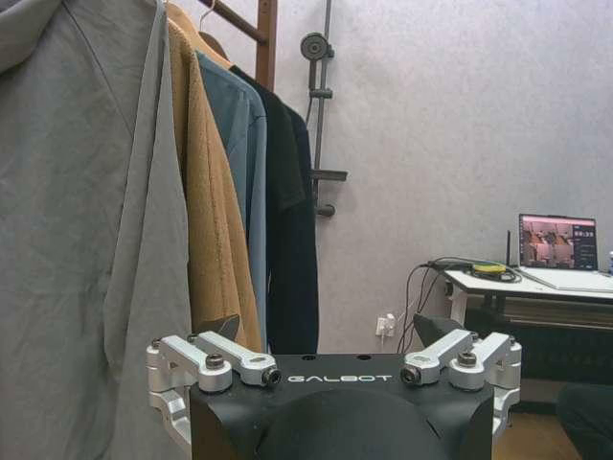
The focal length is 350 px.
[INFO] more remote of the garment located at <288, 241> and the spot at pixel <420, 198>: spot at pixel <420, 198>
